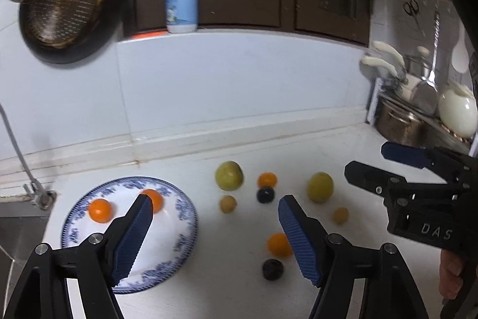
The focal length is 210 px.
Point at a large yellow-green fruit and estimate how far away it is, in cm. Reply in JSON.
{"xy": [230, 178], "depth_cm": 32.8}
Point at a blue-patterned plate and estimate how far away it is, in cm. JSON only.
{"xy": [168, 243], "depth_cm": 25.1}
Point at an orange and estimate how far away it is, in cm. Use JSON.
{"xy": [100, 210], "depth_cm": 26.7}
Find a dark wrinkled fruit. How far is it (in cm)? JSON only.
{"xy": [273, 268], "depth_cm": 20.3}
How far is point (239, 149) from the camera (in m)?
0.459
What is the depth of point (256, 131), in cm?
46.8
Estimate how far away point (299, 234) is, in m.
0.081
